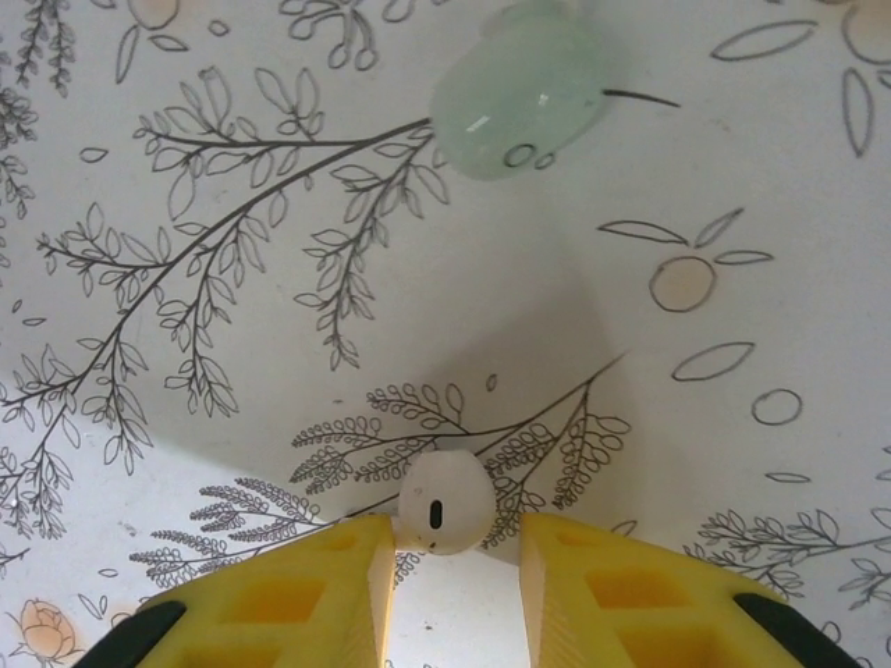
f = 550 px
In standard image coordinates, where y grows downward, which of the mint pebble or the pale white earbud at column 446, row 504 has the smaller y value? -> the mint pebble
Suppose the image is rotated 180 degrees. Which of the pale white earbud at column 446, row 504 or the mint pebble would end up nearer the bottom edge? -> the mint pebble
